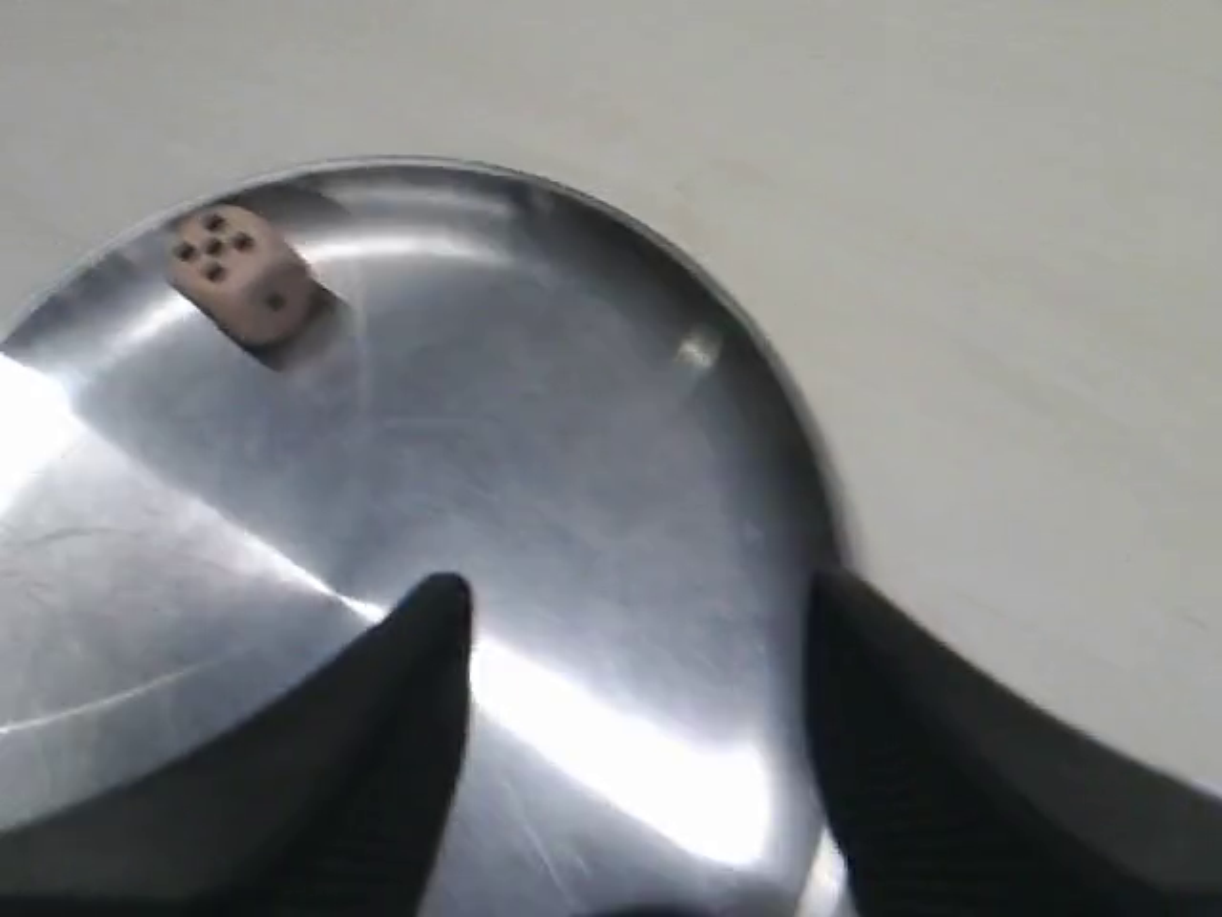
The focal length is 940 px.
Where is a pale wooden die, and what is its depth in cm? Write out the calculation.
Location: (235, 266)
Endpoints: (207, 313), (278, 233)
Span in the image = √((278 - 207)² + (313 - 233)²) = 107 px
Physical span ≈ 2.9 cm
Depth = focal length × physical span / span in the image = 940 × 2.9 / 107 = 25.5 cm
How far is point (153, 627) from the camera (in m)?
0.240
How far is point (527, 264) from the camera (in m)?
0.277
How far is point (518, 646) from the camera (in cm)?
23.1
